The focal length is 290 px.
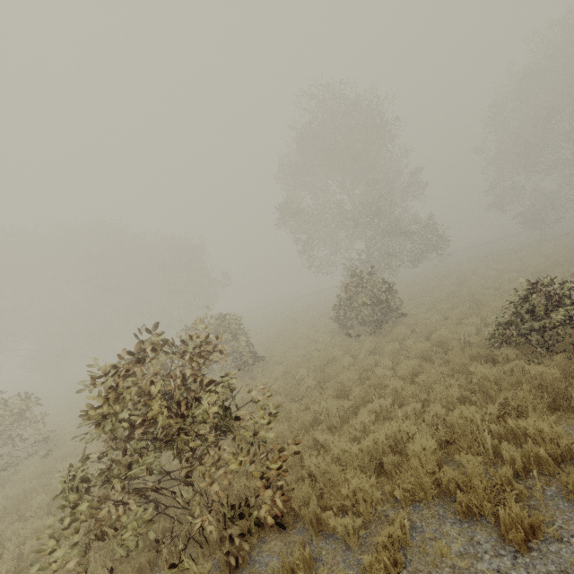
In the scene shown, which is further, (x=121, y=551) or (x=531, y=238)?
(x=531, y=238)

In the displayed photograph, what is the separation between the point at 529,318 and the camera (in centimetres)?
759

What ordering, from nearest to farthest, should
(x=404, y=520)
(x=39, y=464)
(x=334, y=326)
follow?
(x=404, y=520)
(x=39, y=464)
(x=334, y=326)

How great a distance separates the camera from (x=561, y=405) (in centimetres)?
575

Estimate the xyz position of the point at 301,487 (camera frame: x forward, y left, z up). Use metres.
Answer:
(5.11, -0.26, -3.57)

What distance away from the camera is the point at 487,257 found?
92.7ft

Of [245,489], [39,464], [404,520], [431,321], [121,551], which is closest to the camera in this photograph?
[404,520]

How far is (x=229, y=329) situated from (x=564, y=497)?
11.3 meters

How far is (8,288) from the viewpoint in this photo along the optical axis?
31.6 meters

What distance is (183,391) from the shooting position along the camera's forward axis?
459 centimetres

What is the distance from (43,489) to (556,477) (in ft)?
39.6

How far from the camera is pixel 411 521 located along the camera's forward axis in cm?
418

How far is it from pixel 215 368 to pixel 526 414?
1447cm

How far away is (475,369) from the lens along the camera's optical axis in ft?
23.5

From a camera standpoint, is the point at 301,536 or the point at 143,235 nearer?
the point at 301,536

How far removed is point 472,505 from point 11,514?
1055 centimetres

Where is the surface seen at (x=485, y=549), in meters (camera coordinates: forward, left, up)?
(3.54, -2.45, -3.23)

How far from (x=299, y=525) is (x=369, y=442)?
185 cm

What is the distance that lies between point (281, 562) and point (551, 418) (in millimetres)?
5143

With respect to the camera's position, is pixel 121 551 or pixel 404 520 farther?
pixel 121 551

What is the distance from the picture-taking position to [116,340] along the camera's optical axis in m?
34.0

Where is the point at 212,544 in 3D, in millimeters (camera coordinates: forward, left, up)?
(4719, 1231, -4240)

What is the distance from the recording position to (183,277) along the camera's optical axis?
30609mm
